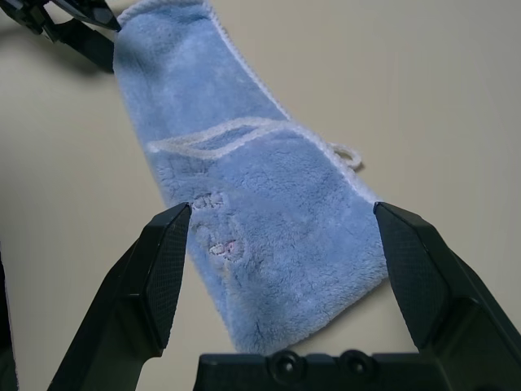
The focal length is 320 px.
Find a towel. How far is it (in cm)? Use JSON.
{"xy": [285, 246], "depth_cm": 22.5}
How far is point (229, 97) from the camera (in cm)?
28.2
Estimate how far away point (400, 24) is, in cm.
30.1
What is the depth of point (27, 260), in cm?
24.4
